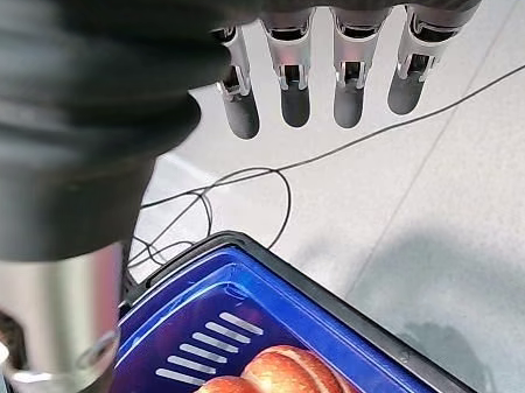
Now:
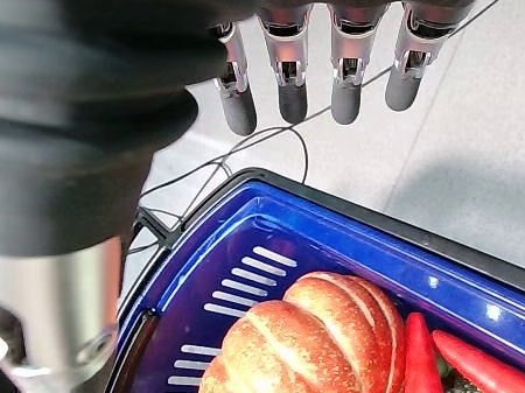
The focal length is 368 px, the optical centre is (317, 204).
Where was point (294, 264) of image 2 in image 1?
[260, 332]
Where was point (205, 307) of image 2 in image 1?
[157, 372]
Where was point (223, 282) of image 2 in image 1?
[181, 347]
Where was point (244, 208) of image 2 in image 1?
[217, 272]
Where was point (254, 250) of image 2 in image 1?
[221, 315]
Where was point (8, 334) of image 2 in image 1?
on the gripper
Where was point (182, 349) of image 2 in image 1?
out of view
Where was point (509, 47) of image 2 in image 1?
[497, 131]
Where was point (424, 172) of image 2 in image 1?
[403, 239]
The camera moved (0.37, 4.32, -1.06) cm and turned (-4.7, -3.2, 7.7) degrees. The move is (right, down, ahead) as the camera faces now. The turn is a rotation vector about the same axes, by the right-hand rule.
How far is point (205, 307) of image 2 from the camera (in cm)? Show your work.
In image 1: (157, 372)
Lens distortion: small
Corrected for the turn = (157, 372) rotated by (4.7, 3.2, -7.7) degrees = (206, 351)
Disparity in y = 351 − 307 = 44 px
Pixels from centre = 351 − 204 = 147 px
Depth = (focal length × move down − pixels from centre × move ahead) / disparity = (368 × 4.32 − 147 × (-1.06)) / 44 = (1589.76 − (-155.82)) / 44 = 1745.58 / 44 = 39.7 cm
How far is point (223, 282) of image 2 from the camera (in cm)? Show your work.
In image 1: (181, 347)
Lens distortion: small
Corrected for the turn = (181, 347) rotated by (4.7, 3.2, -7.7) degrees = (225, 326)
Disparity in y = 326 − 282 = 44 px
Pixels from centre = 326 − 204 = 122 px
Depth = (focal length × move down − pixels from centre × move ahead) / disparity = (368 × 4.32 − 122 × (-1.06)) / 44 = (1589.76 − (-129.32)) / 44 = 1719.08 / 44 = 39.1 cm
